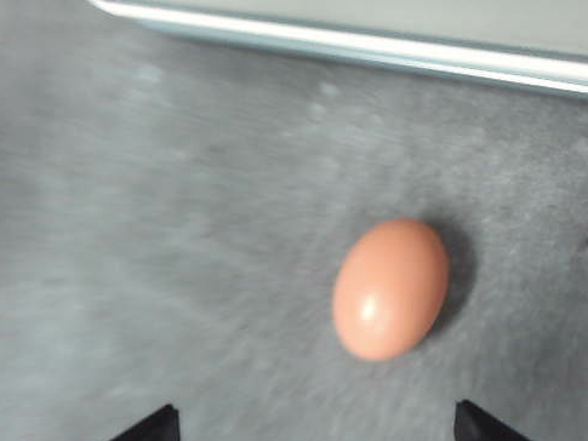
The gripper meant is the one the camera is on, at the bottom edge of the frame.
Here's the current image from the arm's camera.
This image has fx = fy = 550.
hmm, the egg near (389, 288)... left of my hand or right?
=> right
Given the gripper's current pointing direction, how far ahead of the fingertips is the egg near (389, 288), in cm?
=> ~9.0cm
